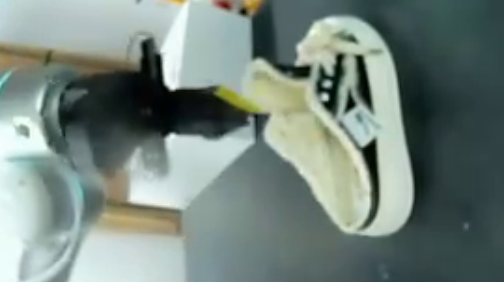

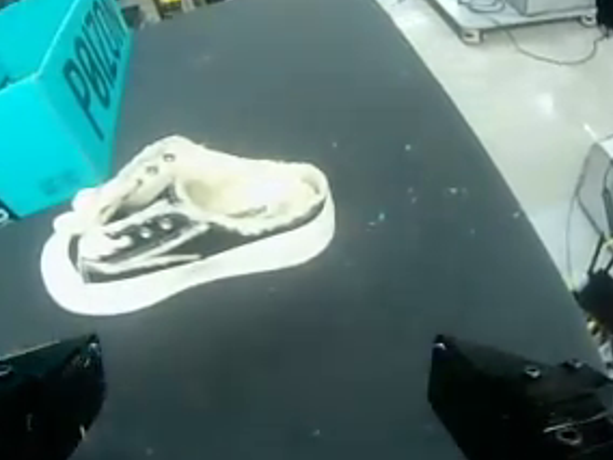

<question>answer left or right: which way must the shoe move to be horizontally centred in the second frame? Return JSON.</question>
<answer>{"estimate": "right"}</answer>
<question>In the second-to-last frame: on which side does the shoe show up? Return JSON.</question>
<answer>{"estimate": "right"}</answer>
